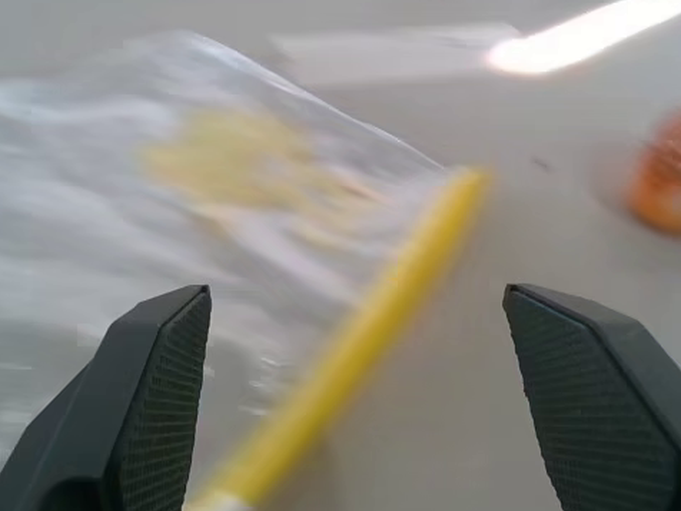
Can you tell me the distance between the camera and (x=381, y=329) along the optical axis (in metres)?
0.175

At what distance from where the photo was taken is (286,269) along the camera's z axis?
7.73 inches

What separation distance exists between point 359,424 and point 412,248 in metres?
0.070

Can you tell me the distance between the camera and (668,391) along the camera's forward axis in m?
0.068

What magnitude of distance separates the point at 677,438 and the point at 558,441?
27 millimetres

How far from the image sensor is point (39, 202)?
0.202 meters

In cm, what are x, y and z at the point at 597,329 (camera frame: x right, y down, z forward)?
(3.4, 1.0, 7.8)

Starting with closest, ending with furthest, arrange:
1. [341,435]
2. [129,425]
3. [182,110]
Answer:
[129,425], [341,435], [182,110]

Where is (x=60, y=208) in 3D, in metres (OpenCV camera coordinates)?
(-0.103, -0.017, 0.202)

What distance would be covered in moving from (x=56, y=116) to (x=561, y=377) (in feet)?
0.772

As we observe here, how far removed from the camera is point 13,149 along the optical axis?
222 millimetres

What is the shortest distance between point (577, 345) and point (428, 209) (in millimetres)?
145

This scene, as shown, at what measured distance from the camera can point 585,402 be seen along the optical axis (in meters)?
0.079

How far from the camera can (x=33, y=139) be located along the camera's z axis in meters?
0.228

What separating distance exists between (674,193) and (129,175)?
0.228 metres

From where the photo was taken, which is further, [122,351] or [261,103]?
[261,103]

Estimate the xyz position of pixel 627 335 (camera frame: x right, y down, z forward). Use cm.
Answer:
(3.8, 1.1, 7.6)

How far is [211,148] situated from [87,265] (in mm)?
83

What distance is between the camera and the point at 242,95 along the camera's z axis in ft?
0.901

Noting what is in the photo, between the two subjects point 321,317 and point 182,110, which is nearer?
point 321,317

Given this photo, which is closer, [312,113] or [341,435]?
[341,435]

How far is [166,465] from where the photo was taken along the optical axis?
0.072 metres

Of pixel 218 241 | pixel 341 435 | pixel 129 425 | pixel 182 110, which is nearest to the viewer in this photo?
pixel 129 425
